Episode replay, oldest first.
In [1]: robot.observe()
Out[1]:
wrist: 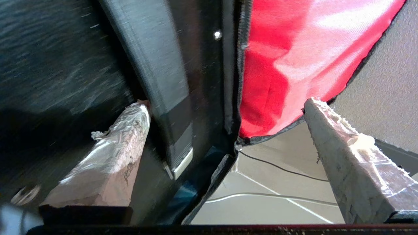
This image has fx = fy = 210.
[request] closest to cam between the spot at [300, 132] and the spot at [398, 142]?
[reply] The spot at [398, 142]
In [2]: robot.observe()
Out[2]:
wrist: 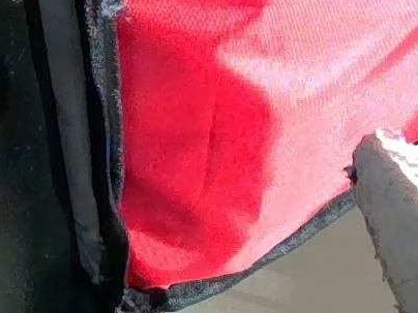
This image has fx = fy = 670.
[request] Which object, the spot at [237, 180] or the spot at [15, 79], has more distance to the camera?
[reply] The spot at [237, 180]
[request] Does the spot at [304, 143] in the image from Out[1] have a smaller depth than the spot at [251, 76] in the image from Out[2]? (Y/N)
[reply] N
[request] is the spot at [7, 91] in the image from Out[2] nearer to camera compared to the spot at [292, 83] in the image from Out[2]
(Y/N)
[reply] Y
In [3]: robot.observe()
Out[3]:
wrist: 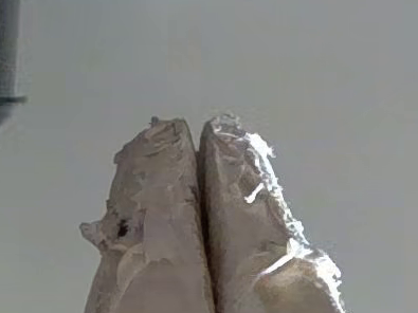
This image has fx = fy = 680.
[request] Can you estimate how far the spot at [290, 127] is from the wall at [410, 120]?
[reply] 7.8 centimetres
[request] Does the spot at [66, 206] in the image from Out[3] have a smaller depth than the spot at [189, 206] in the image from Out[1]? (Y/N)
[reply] N
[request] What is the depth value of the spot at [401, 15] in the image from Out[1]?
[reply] 23.3 centimetres
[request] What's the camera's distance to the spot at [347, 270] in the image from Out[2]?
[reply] 49.5 centimetres
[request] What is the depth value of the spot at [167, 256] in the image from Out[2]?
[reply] 25.4 centimetres
